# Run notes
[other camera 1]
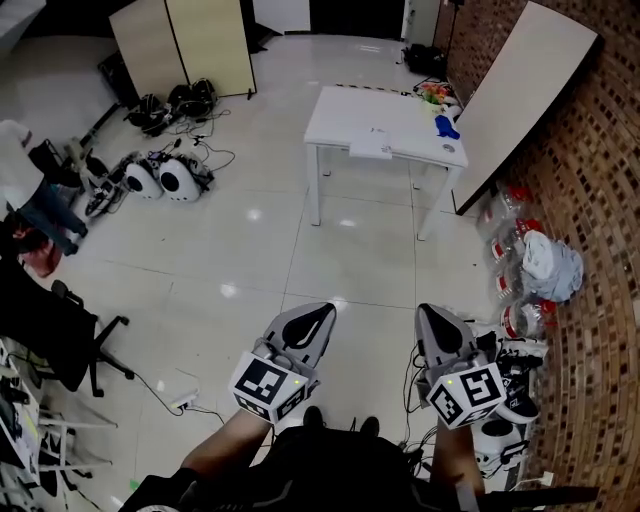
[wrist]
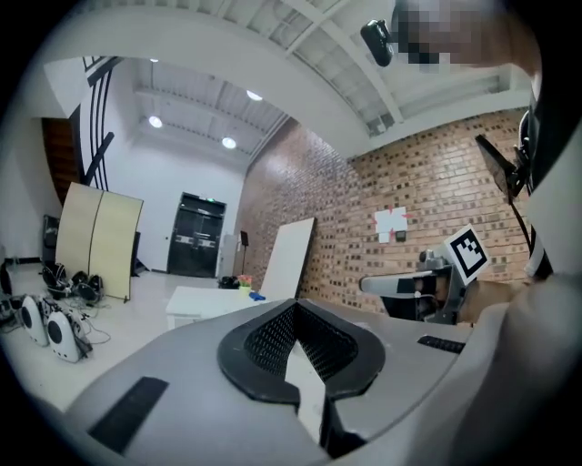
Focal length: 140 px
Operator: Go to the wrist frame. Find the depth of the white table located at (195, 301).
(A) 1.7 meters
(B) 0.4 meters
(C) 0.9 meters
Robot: C
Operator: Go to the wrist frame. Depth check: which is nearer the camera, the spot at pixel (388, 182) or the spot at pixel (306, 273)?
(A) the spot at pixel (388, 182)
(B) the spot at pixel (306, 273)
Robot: A
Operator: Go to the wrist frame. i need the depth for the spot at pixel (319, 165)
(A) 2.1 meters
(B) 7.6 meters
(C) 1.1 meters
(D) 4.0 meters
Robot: A
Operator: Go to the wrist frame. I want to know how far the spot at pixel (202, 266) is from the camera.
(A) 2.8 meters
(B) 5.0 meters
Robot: B
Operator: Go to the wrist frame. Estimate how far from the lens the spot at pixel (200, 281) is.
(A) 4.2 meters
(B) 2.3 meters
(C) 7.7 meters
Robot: A
